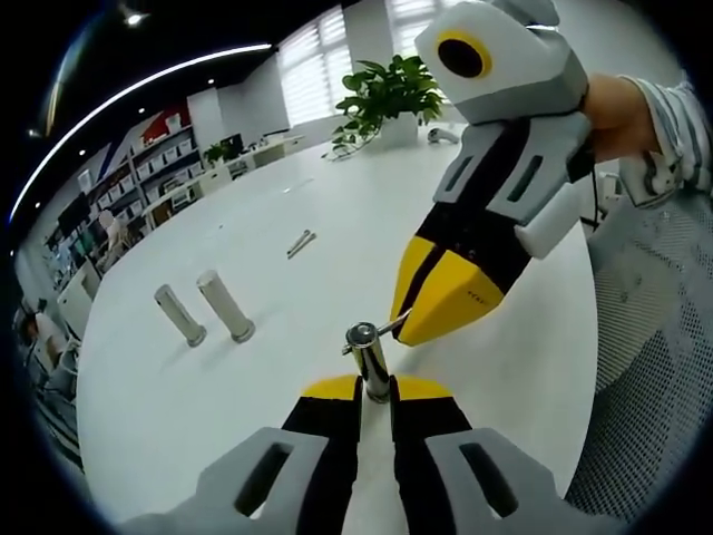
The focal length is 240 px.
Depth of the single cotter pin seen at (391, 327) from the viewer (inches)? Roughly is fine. Around 4 inches.
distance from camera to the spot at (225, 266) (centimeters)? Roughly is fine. The depth is 28 centimeters.
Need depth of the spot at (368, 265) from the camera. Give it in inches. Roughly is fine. About 9 inches from the camera.
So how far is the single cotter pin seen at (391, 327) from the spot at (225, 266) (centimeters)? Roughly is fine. Around 28 centimeters.
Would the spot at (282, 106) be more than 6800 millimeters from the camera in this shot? No.
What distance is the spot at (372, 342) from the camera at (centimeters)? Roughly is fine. I'd estimate 9 centimeters.
